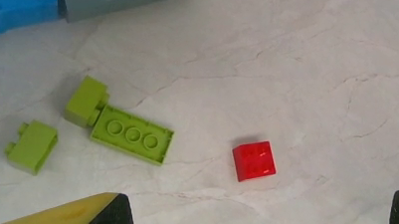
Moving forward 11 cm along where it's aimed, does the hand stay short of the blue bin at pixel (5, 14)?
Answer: yes
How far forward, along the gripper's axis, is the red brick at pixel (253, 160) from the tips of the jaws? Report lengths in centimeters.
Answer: 21.6 cm forward.
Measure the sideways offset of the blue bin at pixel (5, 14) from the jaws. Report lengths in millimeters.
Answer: Estimate: 188 mm left.
